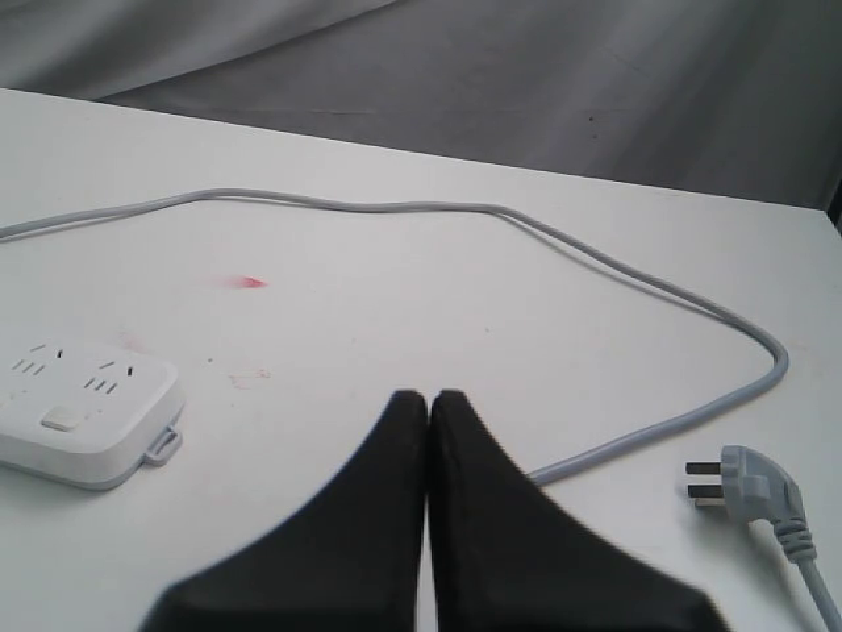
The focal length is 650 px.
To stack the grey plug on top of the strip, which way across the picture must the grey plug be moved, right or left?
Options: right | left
left
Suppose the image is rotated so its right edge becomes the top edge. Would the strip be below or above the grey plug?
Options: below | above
below
